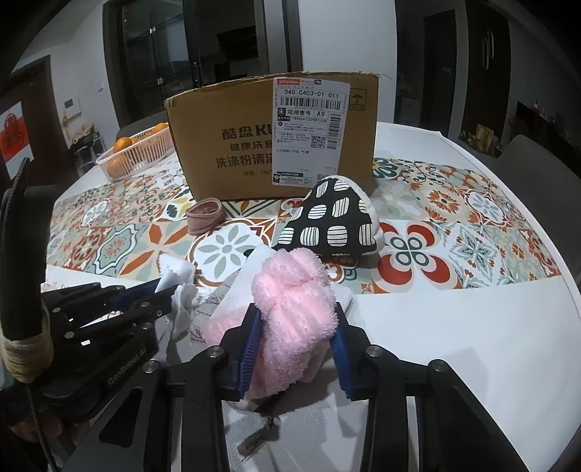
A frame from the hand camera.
The surface at 243,168 and the surface at 421,114 differ in depth, and the closer of them is the surface at 243,168.
Measured in 3D, the distance from the surface at 433,123 to the surface at 446,302 is 3307 millimeters.
The depth of the surface at 276,63 is 1113 millimeters.
The camera depth at the surface at 312,312 is 90 millimeters.
Between the surface at 179,179 and the surface at 433,123, the one lying at greater depth is the surface at 433,123.
